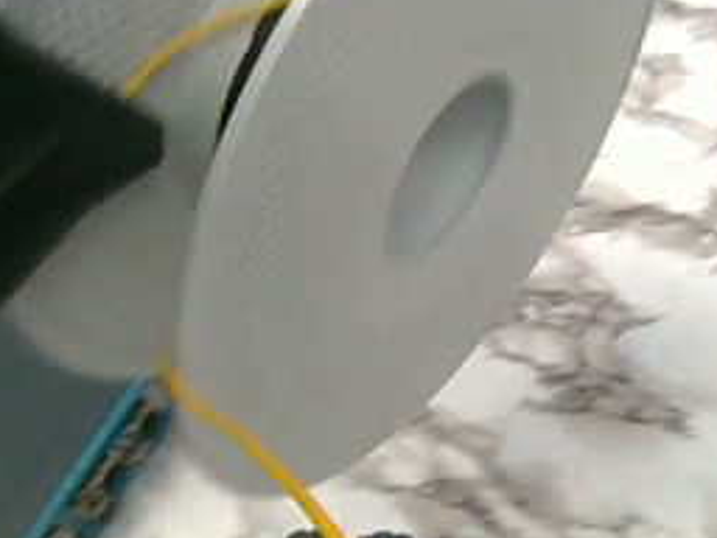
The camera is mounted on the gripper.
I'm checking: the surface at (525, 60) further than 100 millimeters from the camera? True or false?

true

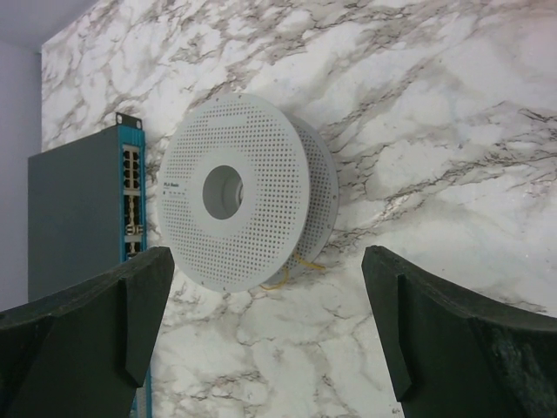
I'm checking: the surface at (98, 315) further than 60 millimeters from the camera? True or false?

true

